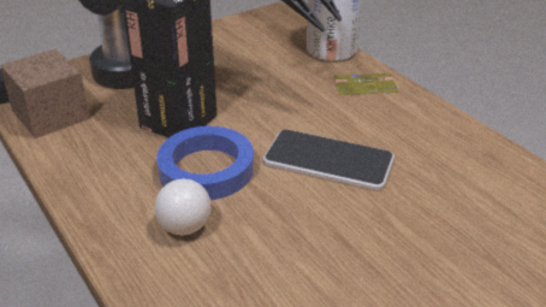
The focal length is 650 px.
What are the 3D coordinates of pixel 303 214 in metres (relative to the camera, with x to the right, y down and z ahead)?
(0.034, 0.066, 0.718)

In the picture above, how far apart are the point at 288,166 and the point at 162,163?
0.143 m

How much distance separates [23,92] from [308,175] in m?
0.351

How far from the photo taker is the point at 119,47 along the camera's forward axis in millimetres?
905

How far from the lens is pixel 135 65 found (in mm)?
791

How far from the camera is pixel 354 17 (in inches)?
37.39

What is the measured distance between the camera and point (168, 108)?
0.801 meters

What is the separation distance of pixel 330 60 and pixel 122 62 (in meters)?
0.304

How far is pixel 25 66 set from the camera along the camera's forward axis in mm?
836

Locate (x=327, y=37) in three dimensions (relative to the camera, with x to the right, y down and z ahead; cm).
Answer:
(8.1, -17.1, 95.9)

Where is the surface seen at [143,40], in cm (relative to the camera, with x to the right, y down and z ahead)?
(-14.9, -13.1, 76.0)

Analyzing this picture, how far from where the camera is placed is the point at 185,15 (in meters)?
0.737

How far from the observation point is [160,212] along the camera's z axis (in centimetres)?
66.7

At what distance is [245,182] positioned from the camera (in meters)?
0.756

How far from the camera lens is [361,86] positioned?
36.59 inches

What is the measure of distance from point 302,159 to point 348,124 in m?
0.106

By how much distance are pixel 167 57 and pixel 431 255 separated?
0.364 meters
